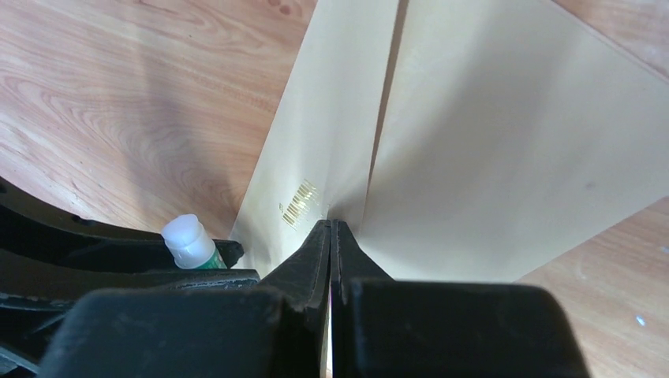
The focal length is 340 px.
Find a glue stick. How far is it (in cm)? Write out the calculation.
Pixel: (189, 241)
Edges: (176, 217), (203, 269)
Apparent size = √((203 - 176)² + (269 - 217)²) = 59 px
Actual size ≈ 2.7 cm
Distance from the camera = focal length × actual size / apparent size = 340 × 2.7 / 59 = 15.6 cm
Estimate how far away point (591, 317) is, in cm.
11.6
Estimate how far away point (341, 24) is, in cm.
10.8
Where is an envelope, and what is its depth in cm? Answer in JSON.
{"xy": [505, 157], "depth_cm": 10.4}
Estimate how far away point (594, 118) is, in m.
0.087
